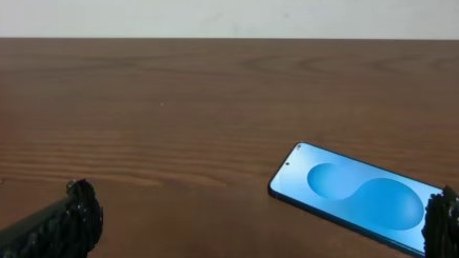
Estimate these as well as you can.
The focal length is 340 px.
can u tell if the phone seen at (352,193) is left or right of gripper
Right, no doubt.

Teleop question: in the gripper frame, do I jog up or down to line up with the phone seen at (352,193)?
You'd move down.

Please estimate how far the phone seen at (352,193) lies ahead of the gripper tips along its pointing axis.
Still 6.5 in.

